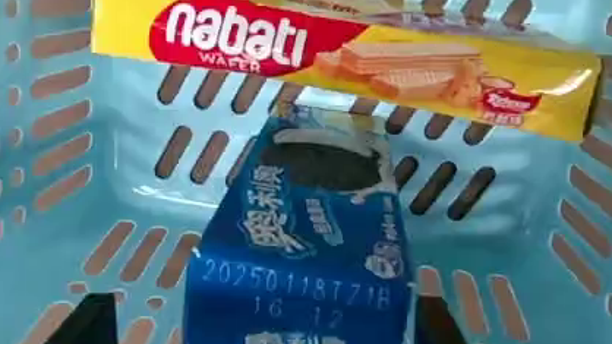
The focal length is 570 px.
> In 3D, how far are the fingertips from the yellow-orange box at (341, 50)?
About 3.9 inches
> how much sideways and how much vertical for the gripper to target the blue packet
0.4 inches right / 0.3 inches up
> What's the camera's distance to the blue packet?
About 6.1 inches
